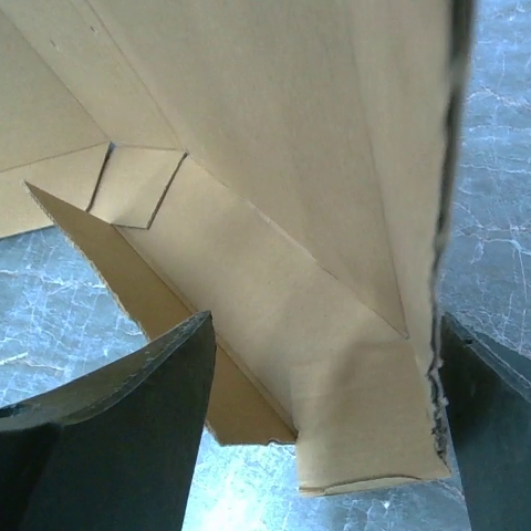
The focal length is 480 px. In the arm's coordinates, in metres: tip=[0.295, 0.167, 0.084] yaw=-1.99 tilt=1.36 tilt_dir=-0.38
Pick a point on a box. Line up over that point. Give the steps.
Box: at (23, 91)
Where the gripper would land: (357, 378)
Offset right in the image ≈ -0.187 m
Offset up in the image ≈ 0.166 m
Image right, in the arm's axes = (cos(yaw), sin(yaw)) = (cos(-1.99), sin(-1.99)) = (-0.407, -0.913)
Image up, in the arm's axes = (-sin(yaw), cos(yaw)) = (0.913, -0.407)
Move = offset right * image right + offset up * image up = -0.187 * (-0.407, -0.913) + 0.166 * (0.913, -0.407) = (0.228, 0.103) m
New position = tip + move = (0.295, 0.167) + (0.228, 0.103) = (0.523, 0.270) m
Distance to move = sqrt(0.228^2 + 0.103^2) = 0.250 m
Lined up to begin with (within 0.02 m)? 0.250 >= 0.02, so no
